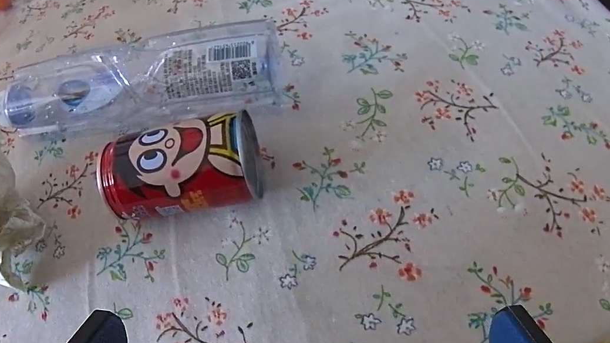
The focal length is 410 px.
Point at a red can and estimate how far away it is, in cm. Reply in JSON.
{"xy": [194, 164], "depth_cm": 20.5}
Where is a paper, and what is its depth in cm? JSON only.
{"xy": [5, 225], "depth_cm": 21.1}
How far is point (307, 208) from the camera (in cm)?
24.5
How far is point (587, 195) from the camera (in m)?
0.225
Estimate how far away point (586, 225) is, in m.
0.214
